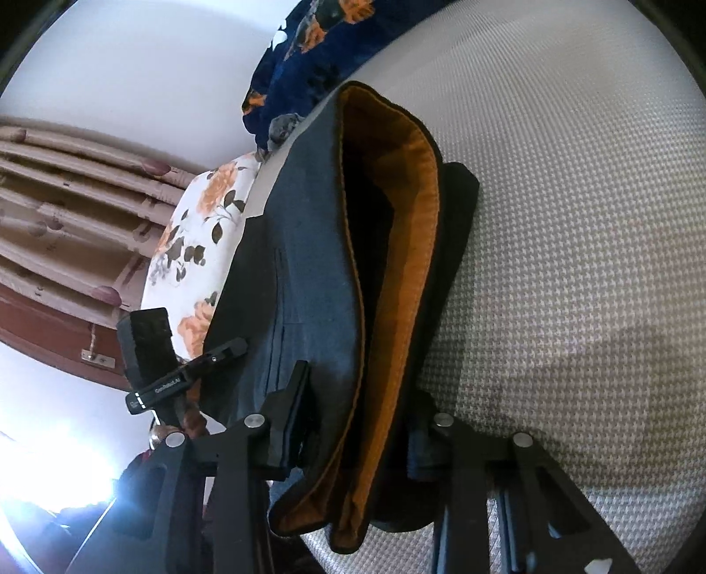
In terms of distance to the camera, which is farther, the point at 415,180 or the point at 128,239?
the point at 128,239

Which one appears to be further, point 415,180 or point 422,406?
point 415,180

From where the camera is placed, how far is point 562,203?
75 mm

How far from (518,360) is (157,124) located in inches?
44.14

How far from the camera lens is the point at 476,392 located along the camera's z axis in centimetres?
8.9

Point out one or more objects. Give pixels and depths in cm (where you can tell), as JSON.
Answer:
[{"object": "pants", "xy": [309, 282]}, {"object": "floral pillow", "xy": [198, 239], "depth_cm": 62.7}]

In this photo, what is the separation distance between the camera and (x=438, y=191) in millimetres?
97

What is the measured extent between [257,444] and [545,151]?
155 millimetres

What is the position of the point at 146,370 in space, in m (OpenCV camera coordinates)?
(-0.224, 0.075, 0.229)

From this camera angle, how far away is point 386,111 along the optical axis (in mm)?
87

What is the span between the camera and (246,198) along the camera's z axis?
616mm

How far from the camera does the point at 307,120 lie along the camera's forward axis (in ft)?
1.343

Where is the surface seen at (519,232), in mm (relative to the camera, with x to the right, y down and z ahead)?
(65, -27, 89)

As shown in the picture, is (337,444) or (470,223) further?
(470,223)

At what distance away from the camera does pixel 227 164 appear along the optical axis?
0.671m

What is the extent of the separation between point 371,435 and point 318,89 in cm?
49.3

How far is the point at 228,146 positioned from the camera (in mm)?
775

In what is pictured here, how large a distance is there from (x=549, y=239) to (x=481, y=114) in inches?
3.50
